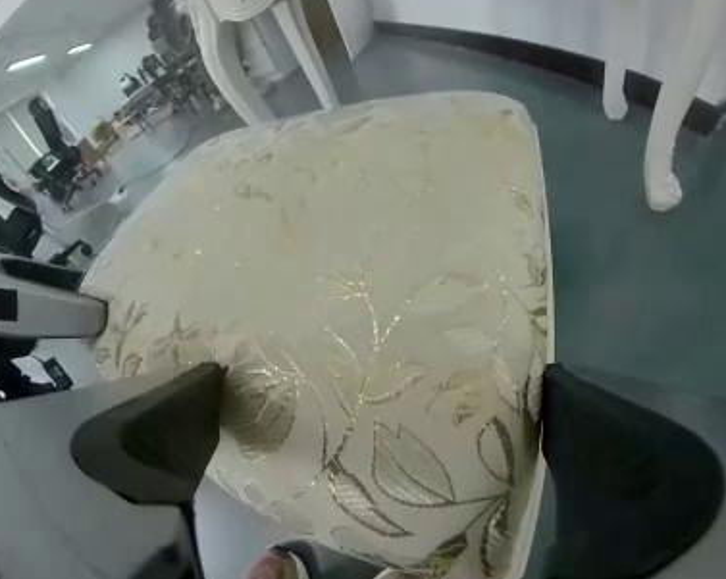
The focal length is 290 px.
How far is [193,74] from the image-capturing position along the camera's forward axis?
1.810m

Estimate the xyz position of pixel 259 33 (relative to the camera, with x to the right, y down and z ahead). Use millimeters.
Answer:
(-779, -1717, 1492)

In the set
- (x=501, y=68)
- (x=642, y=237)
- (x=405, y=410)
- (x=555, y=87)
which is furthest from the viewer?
(x=501, y=68)

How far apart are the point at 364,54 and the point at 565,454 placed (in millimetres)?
2150

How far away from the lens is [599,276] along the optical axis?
0.472 meters

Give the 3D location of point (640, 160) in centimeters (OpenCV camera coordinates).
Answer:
(72.6, -29.7, 52.1)

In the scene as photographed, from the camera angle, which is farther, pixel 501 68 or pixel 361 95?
pixel 361 95

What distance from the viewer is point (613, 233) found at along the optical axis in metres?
0.489

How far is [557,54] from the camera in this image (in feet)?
2.440

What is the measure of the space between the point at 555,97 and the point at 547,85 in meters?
0.098

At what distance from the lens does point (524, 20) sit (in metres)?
0.749

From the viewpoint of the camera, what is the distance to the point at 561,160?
62.0 centimetres

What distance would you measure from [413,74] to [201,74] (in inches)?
67.36

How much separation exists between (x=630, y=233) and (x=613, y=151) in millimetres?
293

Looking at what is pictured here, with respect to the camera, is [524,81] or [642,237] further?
[524,81]

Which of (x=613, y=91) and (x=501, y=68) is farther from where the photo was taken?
(x=501, y=68)

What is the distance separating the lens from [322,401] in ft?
0.267

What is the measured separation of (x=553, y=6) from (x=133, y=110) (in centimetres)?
458.0

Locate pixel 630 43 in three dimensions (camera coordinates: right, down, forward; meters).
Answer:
(0.804, -0.686, 0.459)

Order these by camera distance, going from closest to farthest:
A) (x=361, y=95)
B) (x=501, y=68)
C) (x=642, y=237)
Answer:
1. (x=642, y=237)
2. (x=501, y=68)
3. (x=361, y=95)

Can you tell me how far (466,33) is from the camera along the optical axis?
1.059 metres

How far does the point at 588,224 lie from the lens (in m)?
0.523

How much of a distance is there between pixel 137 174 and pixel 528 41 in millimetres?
2643
